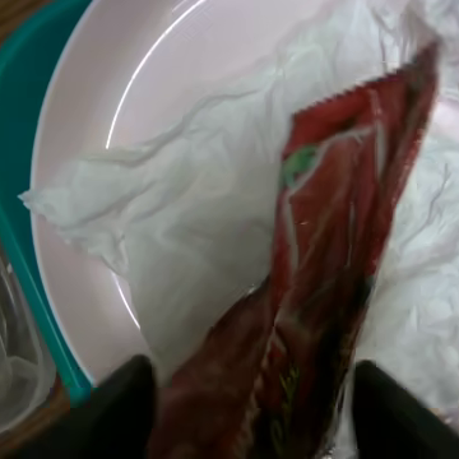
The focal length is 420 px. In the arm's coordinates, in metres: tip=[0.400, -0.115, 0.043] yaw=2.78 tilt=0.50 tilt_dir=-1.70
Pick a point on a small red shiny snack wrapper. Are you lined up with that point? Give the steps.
Small red shiny snack wrapper: at (344, 255)
Going straight down, the gripper lands at: (250, 377)
Offset right in the picture ≈ 0.020 m
Offset up in the picture ≈ 0.028 m
Picture right, in the arm's axes = (cos(yaw), sin(yaw)) = (cos(2.78), sin(2.78)) = (-0.935, 0.354)
Picture up, in the arm's axes = (-sin(yaw), cos(yaw)) = (-0.354, -0.935)
Move = offset right × picture right + offset up × picture up = 0.020 × (-0.935, 0.354) + 0.028 × (-0.354, -0.935) = (-0.029, -0.019) m
Goal = tip + move = (0.400, -0.115) + (-0.029, -0.019) = (0.371, -0.134) m
Length of the move = √((-0.029)² + (-0.019)²) = 0.035 m
Lined up (within 0.02 m)? 0.035 ≥ 0.02, so no
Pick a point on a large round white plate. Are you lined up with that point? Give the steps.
Large round white plate: at (165, 78)
Going straight down, the gripper lands at: (250, 377)
Offset right in the picture ≈ -0.032 m
Offset up in the picture ≈ 0.083 m
Picture right, in the arm's axes = (cos(yaw), sin(yaw)) = (cos(2.78), sin(2.78)) = (-0.935, 0.354)
Picture up, in the arm's axes = (-sin(yaw), cos(yaw)) = (-0.354, -0.935)
Move = offset right × picture right + offset up × picture up = -0.032 × (-0.935, 0.354) + 0.083 × (-0.354, -0.935) = (0.001, -0.089) m
Goal = tip + move = (0.400, -0.115) + (0.001, -0.089) = (0.401, -0.204) m
Length of the move = √(0.001² + (-0.089)²) = 0.089 m
Lined up (within 0.02 m)? 0.089 ≥ 0.02, so no
